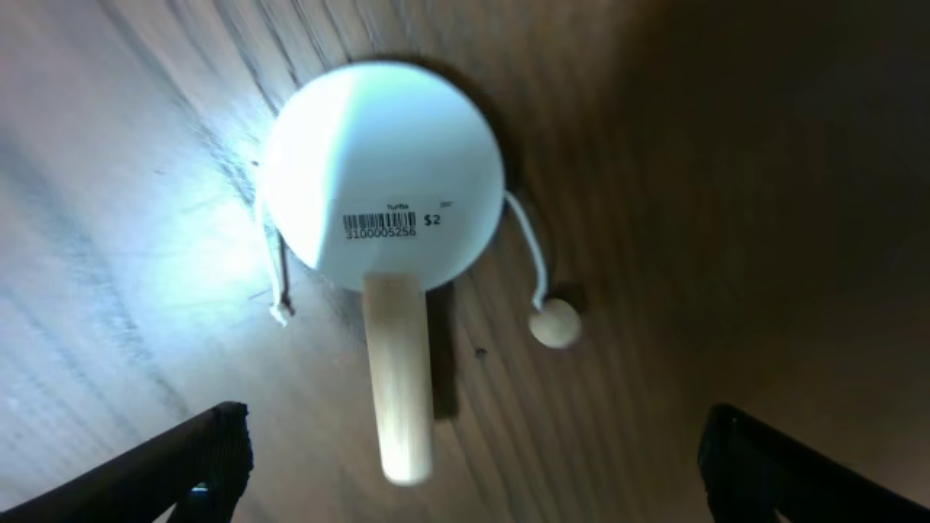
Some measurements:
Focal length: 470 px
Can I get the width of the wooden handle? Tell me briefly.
1.4 centimeters, roughly.
